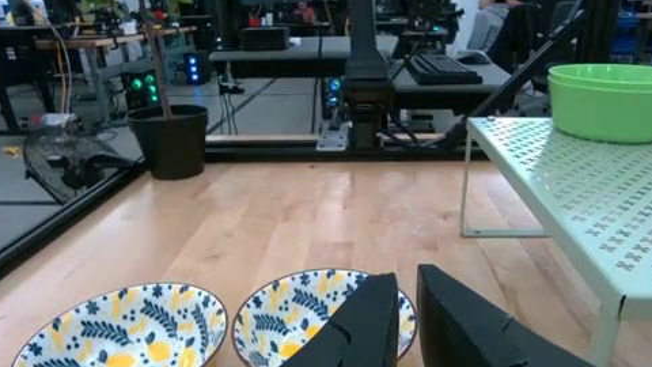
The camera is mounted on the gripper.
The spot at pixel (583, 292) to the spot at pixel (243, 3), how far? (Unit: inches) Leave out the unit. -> 42.5
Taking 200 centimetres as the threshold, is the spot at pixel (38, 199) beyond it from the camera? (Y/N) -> Y
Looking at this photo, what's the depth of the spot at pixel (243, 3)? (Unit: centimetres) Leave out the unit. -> 118.6
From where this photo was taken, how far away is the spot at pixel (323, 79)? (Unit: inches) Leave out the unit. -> 44.3
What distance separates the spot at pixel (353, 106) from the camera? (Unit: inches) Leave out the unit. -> 28.9
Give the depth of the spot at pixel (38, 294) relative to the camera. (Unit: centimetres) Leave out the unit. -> 42.1
